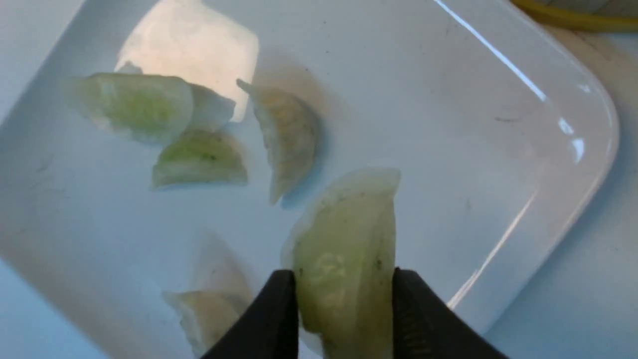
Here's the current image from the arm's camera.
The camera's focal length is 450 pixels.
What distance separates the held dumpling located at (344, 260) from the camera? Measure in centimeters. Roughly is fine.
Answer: approx. 11cm
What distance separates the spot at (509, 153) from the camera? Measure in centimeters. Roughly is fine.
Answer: approx. 21cm
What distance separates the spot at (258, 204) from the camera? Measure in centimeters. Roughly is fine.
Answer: approx. 22cm
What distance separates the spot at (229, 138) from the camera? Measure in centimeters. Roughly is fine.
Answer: approx. 23cm
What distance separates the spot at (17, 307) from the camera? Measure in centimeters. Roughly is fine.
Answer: approx. 25cm
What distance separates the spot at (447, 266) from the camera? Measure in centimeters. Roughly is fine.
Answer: approx. 21cm
